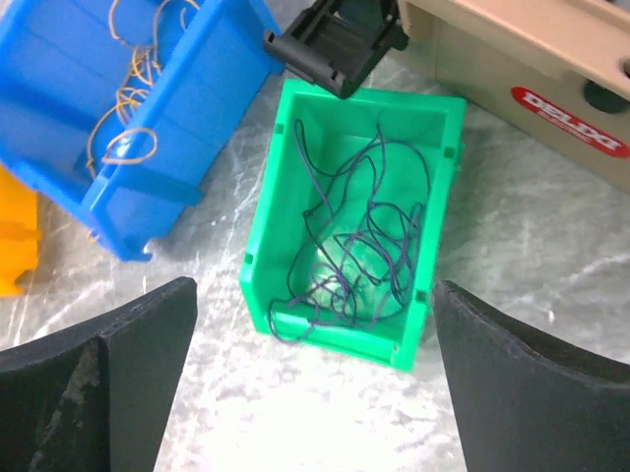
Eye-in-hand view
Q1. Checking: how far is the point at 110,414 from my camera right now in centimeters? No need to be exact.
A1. approx. 9 cm

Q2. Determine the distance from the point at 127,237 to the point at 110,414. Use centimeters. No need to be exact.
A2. approx. 26 cm

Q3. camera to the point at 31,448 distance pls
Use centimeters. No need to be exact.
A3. approx. 7 cm

